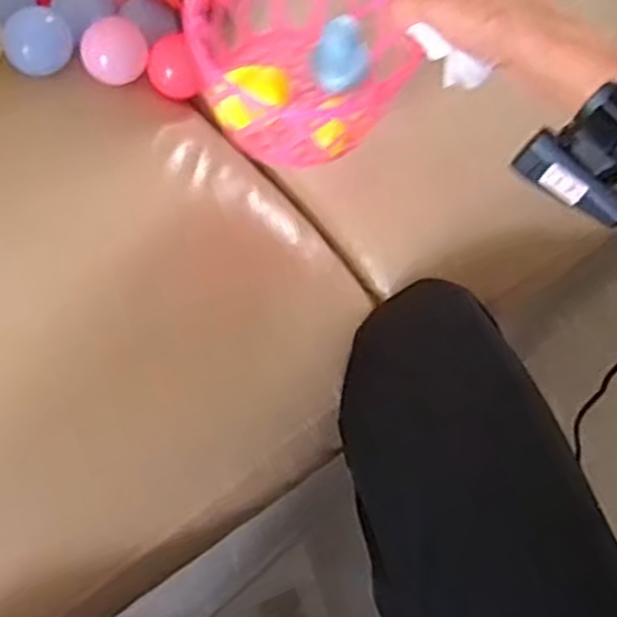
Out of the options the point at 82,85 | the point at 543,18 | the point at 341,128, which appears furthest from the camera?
the point at 82,85

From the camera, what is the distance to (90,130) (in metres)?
0.63

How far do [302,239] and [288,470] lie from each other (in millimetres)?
176

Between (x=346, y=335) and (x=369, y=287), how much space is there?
43 mm

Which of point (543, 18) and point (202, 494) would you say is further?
point (202, 494)

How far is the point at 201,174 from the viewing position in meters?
0.63

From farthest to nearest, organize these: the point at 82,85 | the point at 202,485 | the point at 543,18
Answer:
the point at 82,85, the point at 202,485, the point at 543,18

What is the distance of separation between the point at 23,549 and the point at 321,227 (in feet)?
1.02

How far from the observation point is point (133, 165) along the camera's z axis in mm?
632

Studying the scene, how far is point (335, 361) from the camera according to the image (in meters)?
0.60

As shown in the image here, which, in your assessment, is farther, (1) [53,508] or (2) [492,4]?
(1) [53,508]

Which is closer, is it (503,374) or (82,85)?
(503,374)

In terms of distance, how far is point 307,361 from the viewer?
1.959ft

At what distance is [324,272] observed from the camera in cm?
60.9

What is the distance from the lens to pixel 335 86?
0.56 meters

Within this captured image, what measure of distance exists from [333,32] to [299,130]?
0.08 metres

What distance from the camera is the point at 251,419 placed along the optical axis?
58.6cm

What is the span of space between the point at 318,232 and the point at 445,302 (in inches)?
4.59

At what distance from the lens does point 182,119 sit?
0.64 meters

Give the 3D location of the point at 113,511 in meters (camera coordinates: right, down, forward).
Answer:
(-0.135, 0.140, 0.552)

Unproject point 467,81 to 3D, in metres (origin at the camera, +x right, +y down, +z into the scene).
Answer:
(0.096, -0.138, 0.474)

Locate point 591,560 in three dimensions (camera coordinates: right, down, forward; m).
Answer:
(0.183, 0.162, 0.523)

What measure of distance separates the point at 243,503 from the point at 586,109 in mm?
351
